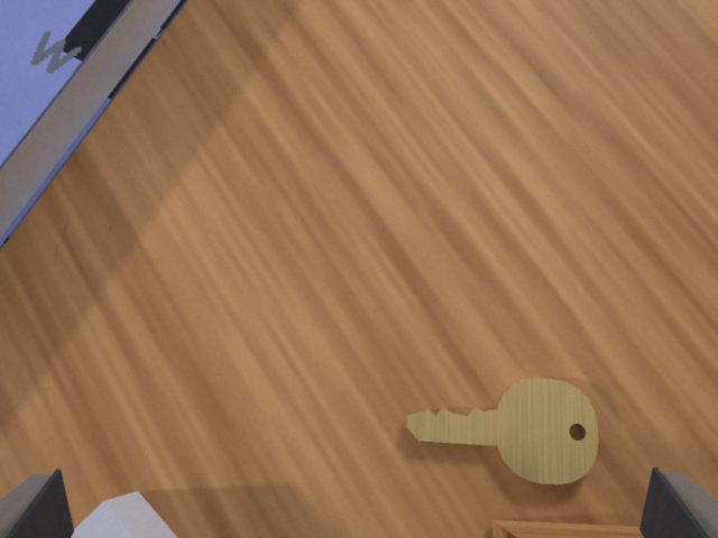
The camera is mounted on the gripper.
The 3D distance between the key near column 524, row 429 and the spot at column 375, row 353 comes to 1.6in.
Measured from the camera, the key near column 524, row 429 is 5.4in away.
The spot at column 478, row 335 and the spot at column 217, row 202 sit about 3.1in from each other.
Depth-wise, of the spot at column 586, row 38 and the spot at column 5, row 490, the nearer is the spot at column 5, row 490.
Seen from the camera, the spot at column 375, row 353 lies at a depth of 5.8in.
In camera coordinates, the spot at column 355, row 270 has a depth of 6.0in.
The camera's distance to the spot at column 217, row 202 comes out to 6.2in.
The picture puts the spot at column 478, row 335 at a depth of 5.8in.
